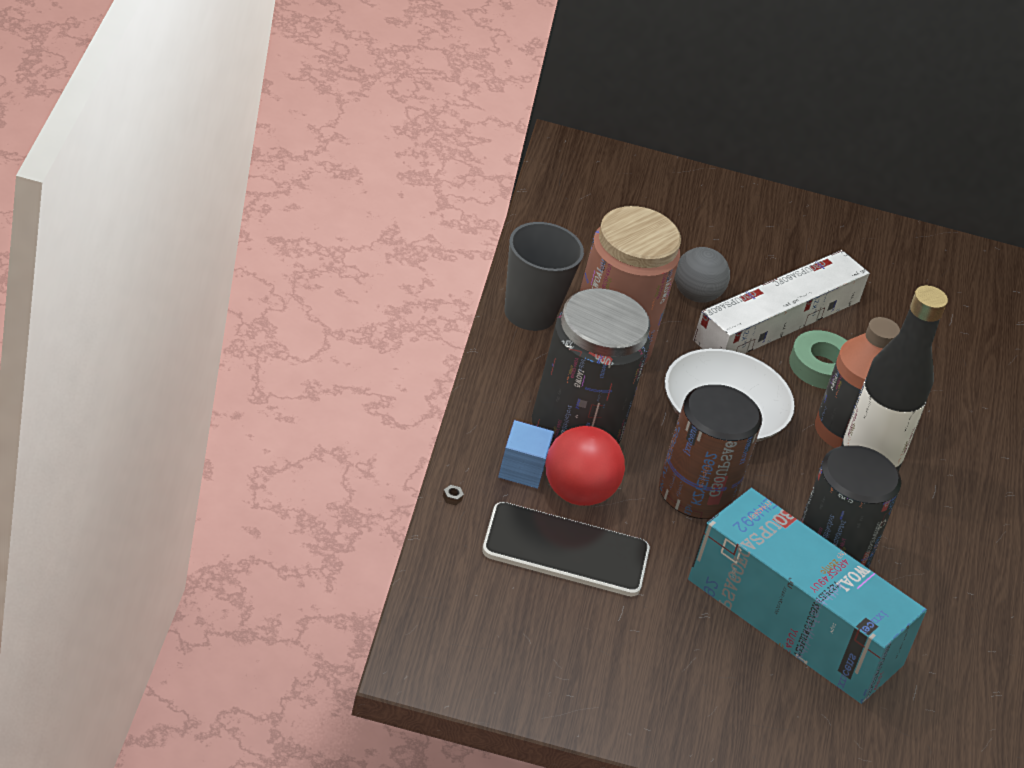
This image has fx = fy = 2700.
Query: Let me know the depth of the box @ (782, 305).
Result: 2.70 meters
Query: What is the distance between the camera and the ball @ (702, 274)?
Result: 2.71 meters
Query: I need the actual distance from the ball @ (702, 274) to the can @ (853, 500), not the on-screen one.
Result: 0.38 meters
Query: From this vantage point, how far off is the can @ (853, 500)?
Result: 2.41 meters
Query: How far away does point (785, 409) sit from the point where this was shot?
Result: 2.61 meters
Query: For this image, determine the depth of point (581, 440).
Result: 2.45 meters
